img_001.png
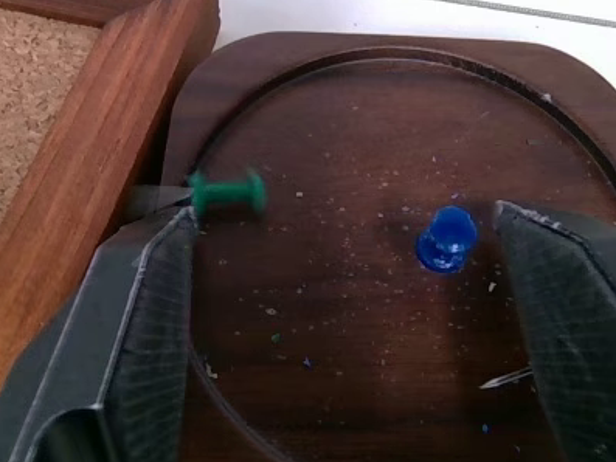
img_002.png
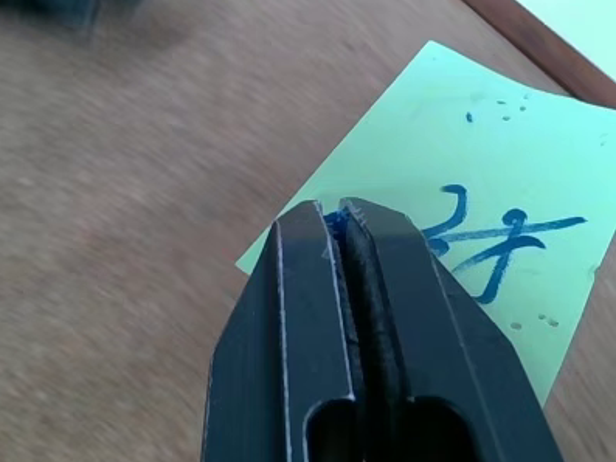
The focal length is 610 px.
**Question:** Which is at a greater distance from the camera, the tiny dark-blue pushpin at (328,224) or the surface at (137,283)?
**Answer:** The surface at (137,283).

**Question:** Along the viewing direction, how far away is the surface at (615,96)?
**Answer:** 224 millimetres.

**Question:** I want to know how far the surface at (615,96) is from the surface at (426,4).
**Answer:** 80 millimetres.

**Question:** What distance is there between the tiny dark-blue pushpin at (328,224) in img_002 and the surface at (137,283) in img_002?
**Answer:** 101 millimetres.

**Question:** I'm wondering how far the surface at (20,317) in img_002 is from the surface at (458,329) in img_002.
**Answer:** 134 millimetres.

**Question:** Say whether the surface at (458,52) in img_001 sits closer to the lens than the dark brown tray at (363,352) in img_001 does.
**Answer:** Nope.

